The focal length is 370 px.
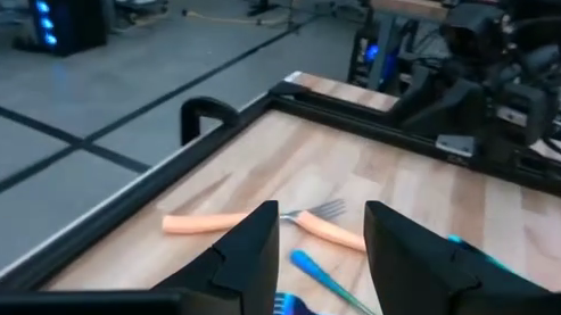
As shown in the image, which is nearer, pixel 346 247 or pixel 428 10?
pixel 346 247

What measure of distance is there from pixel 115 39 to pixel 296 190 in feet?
11.45

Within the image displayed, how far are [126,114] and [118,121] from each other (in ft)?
0.29

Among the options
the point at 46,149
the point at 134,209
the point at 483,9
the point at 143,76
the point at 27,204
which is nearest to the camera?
the point at 483,9

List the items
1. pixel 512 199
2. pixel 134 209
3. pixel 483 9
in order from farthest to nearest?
pixel 512 199 > pixel 134 209 > pixel 483 9

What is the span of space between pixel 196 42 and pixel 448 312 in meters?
3.64

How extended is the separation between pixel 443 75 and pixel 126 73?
2.81 meters

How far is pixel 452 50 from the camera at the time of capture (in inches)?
15.05

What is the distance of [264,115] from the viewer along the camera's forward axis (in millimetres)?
625

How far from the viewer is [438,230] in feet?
1.40

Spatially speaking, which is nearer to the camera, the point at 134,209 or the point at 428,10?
the point at 134,209

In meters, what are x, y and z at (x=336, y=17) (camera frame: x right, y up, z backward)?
(0.689, 1.725, -4.498)

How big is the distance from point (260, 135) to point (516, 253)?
36.7 cm

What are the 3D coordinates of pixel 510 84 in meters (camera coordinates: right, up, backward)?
(0.209, 0.066, -0.328)

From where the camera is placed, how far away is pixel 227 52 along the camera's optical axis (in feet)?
10.80

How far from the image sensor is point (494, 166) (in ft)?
1.70

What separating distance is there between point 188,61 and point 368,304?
3000 mm

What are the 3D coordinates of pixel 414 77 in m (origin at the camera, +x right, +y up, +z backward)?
(0.147, 0.087, -0.399)

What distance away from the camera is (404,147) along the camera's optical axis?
57.0cm

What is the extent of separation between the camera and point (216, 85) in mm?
2740

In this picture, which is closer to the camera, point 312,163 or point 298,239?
point 298,239

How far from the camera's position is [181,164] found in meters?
0.48

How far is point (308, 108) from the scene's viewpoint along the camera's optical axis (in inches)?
24.66
